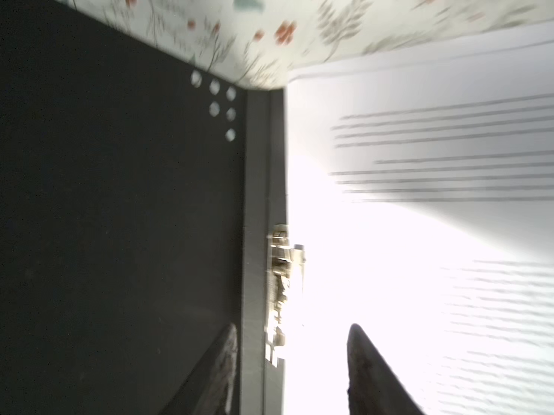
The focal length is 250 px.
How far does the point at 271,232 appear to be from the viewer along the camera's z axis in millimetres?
207

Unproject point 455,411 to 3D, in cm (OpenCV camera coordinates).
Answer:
(11.9, 12.7, 16.7)

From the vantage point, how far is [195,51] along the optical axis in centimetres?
22.7

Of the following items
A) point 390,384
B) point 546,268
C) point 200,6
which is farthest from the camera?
point 200,6

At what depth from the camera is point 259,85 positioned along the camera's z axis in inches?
8.09

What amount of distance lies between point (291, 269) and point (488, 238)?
13.6 centimetres

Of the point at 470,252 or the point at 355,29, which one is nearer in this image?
the point at 470,252

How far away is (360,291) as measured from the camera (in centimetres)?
18.3

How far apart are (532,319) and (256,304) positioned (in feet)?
0.610

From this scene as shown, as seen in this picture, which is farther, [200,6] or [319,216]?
[200,6]

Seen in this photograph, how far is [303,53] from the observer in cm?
19.3

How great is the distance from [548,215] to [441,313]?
8.6 cm

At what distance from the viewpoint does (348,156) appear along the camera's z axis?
18.2 centimetres

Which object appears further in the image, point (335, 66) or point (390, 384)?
point (335, 66)

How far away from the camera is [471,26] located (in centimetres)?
15.4

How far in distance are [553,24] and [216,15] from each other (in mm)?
241

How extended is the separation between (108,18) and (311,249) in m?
0.298

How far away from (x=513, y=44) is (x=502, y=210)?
0.325ft

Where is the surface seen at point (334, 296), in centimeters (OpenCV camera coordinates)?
(4.3, 6.2, 19.0)

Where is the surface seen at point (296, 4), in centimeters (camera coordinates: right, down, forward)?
(1.6, -15.2, 19.3)

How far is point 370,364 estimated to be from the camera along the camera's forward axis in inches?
2.82

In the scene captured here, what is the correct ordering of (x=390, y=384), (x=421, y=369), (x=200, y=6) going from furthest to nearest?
(x=200, y=6), (x=421, y=369), (x=390, y=384)

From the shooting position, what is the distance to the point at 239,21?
0.692 feet
